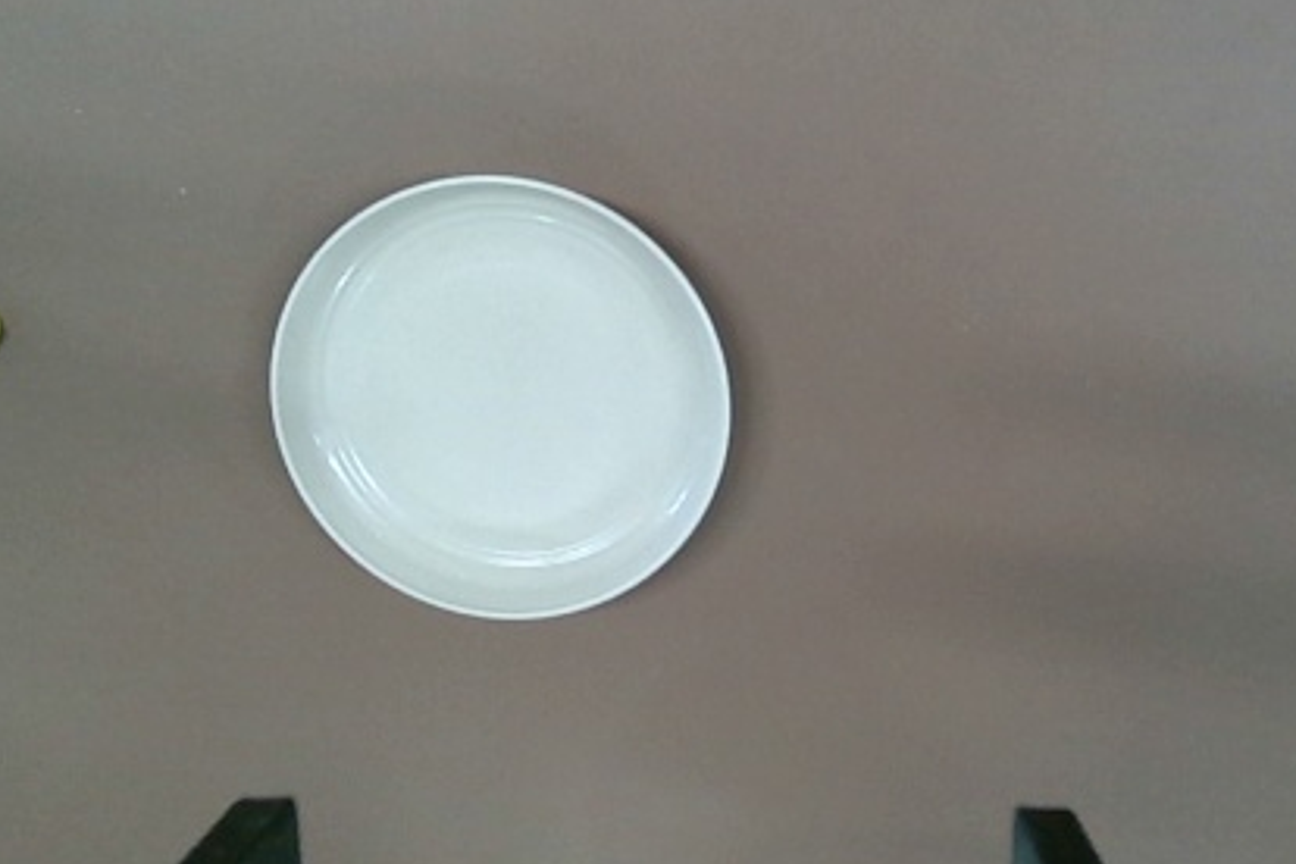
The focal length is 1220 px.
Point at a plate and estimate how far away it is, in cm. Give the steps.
Position in the image: (499, 370)
Opposite edges: (336, 233), (666, 563)
Apparent span = sqrt((666 - 336)^2 + (563 - 233)^2) = 467 px
Physical span: about 20.0 cm
Depth = focal length * physical span / apparent span = 1220 * 20.0 / 467 = 52.2 cm
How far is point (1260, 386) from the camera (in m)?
0.529
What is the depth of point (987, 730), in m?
0.580
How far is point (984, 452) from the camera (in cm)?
54.2
